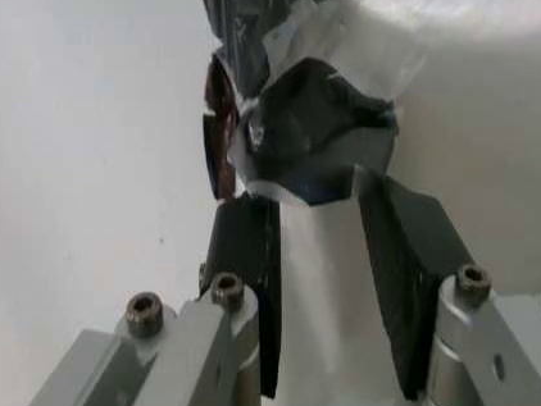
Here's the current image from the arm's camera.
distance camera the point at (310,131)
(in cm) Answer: 11.5 centimeters
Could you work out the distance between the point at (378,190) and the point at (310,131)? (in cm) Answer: 2.2 centimeters
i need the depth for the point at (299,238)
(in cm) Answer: 15.6 centimeters
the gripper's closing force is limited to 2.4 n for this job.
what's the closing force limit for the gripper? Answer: the closing force limit is 2.4 n.
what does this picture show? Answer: it's a close-up of a two-fingered gripper by some crumpled dark, shiny material against a pale background.
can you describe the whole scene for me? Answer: a gripper with two black fingers and grey metal parts reaches in from the bottom of the view. near its fingertips there's some crumpled, shiny dark material with a reddish-brown piece beside it and some clear or whitish film around it. the background is a plain pale surface.
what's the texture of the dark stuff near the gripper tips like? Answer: crumpled and shiny
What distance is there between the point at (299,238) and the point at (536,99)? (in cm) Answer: 8.2 centimeters
